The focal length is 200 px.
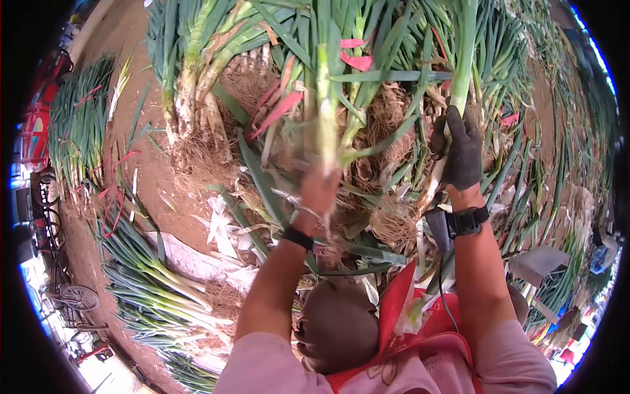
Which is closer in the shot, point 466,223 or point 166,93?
point 466,223

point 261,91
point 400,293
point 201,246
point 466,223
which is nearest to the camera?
point 466,223

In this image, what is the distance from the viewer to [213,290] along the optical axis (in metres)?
0.624

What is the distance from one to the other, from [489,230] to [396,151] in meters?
0.330

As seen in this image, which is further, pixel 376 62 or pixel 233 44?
pixel 376 62

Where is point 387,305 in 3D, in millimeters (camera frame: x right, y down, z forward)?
(94, 161, 240)

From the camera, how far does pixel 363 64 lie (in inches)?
16.39

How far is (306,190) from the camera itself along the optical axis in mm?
395

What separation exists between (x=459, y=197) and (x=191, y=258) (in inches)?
34.42

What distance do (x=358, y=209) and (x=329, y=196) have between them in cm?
19.2

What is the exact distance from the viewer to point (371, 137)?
47.3 centimetres

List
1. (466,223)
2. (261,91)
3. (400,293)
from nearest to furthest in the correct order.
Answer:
1. (466,223)
2. (400,293)
3. (261,91)

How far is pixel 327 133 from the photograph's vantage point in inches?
15.96

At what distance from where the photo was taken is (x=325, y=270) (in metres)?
0.456

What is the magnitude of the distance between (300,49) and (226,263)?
72.7 cm

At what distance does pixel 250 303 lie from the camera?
0.841 feet

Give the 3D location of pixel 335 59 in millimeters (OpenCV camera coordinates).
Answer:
(34, -296, 388)

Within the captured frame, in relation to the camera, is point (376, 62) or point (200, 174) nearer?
point (200, 174)

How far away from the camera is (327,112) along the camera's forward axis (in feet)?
1.288

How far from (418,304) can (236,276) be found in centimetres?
60.3

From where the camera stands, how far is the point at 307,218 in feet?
1.201

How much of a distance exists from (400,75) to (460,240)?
410 millimetres

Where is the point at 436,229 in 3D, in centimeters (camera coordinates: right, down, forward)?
(17.7, 6.0, 26.9)
